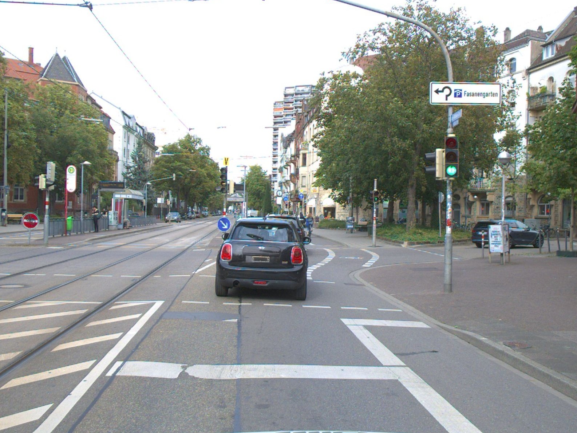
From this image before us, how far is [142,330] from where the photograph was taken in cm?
754

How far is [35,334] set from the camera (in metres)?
7.23

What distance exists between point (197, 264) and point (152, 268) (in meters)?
1.39

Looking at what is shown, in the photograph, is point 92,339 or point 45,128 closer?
point 92,339

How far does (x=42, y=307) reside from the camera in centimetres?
933

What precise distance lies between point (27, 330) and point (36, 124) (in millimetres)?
54539

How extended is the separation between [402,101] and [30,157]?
1401 inches

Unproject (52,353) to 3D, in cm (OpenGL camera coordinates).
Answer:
(-256, -141, -640)

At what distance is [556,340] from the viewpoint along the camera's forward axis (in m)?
7.12

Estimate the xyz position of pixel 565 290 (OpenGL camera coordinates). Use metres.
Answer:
(5.72, -1.45, -12.11)

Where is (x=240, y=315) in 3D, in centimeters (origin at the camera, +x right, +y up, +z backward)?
(-74, -144, -904)

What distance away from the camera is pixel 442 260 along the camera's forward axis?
21.3 m

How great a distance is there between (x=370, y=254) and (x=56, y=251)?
1190cm

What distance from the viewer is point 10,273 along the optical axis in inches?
546

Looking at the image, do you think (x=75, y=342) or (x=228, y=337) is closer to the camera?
(x=75, y=342)

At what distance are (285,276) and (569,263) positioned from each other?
12.3m

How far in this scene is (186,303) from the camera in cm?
975

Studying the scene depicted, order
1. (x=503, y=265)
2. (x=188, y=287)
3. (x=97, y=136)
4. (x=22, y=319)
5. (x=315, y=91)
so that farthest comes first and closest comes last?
(x=97, y=136)
(x=315, y=91)
(x=503, y=265)
(x=188, y=287)
(x=22, y=319)

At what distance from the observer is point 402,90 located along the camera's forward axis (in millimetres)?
36474

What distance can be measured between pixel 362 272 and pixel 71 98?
201 ft

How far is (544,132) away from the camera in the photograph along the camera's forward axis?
76.4 feet

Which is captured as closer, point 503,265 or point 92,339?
point 92,339

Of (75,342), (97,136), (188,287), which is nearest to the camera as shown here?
(75,342)
